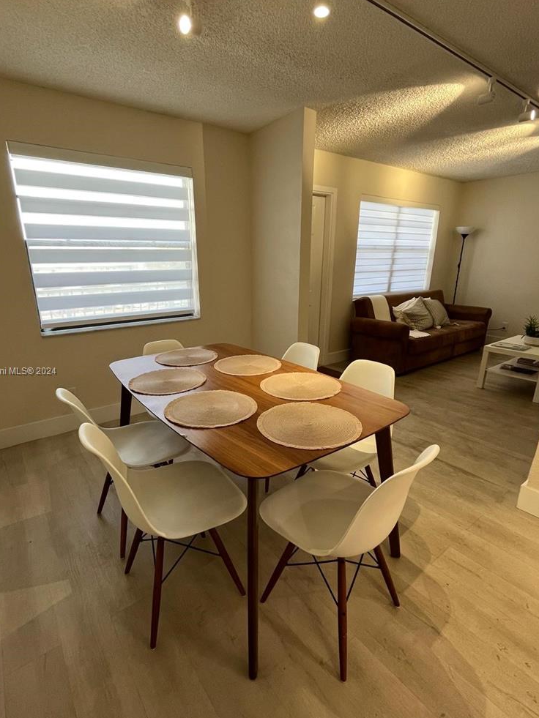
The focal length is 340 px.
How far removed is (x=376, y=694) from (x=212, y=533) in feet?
2.43

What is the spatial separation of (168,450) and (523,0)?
2.78 m

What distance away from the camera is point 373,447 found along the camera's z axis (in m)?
1.71

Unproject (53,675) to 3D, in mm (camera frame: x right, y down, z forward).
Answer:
(-758, 1110, 1113)

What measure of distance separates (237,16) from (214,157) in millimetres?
1540

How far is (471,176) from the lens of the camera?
18.4 ft

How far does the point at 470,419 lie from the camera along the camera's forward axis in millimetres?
3114

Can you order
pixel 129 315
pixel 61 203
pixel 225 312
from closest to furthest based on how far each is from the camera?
pixel 61 203
pixel 129 315
pixel 225 312

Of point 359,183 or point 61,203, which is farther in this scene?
point 359,183

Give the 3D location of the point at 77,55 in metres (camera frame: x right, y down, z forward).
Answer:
(-1.11, -1.74, 1.98)

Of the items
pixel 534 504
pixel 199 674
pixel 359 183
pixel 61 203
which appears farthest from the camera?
pixel 359 183

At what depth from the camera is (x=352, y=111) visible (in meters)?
2.96

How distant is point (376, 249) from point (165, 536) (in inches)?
190

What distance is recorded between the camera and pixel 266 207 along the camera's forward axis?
3333 mm

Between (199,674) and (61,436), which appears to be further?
(61,436)

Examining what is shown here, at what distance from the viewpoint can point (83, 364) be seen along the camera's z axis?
2802mm

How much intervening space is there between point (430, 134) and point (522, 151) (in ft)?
5.01

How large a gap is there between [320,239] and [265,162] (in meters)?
1.27

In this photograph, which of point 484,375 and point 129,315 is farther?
point 484,375

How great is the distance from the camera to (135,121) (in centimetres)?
272

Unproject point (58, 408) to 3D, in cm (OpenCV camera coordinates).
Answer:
(-174, 42, 271)

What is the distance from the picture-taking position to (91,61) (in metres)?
2.05

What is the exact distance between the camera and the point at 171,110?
2.78 meters
